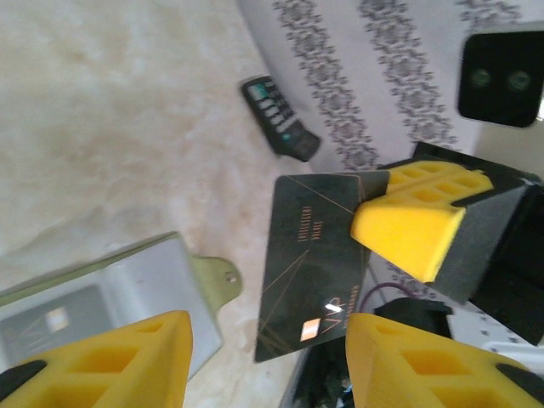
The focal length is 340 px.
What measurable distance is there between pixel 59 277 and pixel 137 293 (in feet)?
0.160

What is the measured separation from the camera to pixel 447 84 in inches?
21.96

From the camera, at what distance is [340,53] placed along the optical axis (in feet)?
1.990

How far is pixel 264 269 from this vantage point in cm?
12.6

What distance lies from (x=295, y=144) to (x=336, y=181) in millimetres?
384

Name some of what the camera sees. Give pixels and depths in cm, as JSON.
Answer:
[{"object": "pale grey credit card", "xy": [51, 321], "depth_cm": 17.6}, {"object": "blackish credit card", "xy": [309, 246], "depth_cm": 13.1}]

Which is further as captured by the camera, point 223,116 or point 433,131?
point 433,131

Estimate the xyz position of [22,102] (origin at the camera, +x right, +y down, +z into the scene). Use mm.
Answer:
(-156, -67, 212)

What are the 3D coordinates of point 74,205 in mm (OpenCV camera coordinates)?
(-127, -1, 219)

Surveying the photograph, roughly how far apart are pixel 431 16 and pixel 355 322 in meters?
0.614

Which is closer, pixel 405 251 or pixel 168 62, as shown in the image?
pixel 405 251

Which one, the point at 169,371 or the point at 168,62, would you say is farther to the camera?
the point at 168,62

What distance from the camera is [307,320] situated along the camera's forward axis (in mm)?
146

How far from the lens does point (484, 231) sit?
13.7 cm

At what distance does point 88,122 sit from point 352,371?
0.248 meters

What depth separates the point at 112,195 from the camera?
0.806 ft

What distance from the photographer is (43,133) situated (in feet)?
0.712

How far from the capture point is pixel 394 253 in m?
0.133
